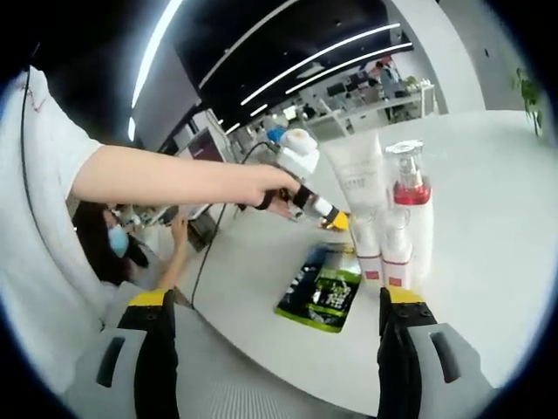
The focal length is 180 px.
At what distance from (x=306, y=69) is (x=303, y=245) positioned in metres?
4.785

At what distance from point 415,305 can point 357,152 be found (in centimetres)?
13.5

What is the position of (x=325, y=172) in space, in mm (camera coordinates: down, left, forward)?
(-145, -189, 678)

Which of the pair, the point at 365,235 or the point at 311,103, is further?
the point at 311,103

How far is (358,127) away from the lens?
204.9 centimetres

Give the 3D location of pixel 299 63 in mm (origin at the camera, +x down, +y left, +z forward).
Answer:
(-3412, -543, 3265)

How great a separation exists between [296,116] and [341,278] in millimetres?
4756

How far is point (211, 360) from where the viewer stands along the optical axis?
0.211 metres

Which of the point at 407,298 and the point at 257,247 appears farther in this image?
the point at 257,247

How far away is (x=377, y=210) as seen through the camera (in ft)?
0.498

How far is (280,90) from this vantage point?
4060mm

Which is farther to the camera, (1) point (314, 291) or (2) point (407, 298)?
(1) point (314, 291)

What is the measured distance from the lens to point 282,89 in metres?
4.042

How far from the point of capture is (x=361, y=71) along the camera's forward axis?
3181mm

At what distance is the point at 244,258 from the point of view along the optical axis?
17.22 inches

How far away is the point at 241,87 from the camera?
3.781 metres

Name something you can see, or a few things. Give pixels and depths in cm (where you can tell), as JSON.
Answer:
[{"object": "white tube", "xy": [360, 188], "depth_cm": 16.9}, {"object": "dark green sachet", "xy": [325, 292], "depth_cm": 23.9}, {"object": "red-capped clear bottle", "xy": [411, 192]}, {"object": "white shirt", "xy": [57, 196]}]

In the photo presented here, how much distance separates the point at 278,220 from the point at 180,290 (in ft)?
1.163
